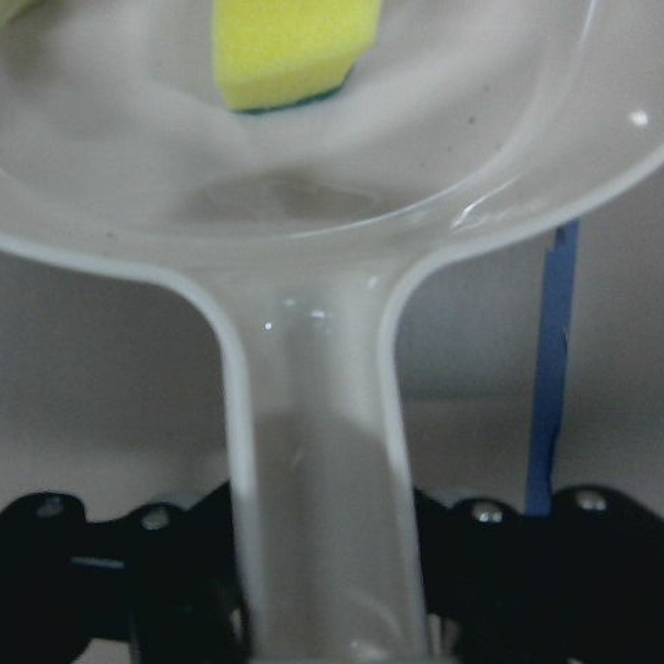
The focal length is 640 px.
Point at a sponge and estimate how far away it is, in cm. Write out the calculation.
Pixel: (284, 51)
Edge pixels: (213, 55), (360, 55)
Size in pixels = 360 - 213 = 147 px
Physical size ≈ 4.0 cm
Distance = focal length · physical size / size in pixels = 640 · 4.0 / 147 = 17.4 cm
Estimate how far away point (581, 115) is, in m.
0.175
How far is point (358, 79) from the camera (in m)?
0.186
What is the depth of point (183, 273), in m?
0.128
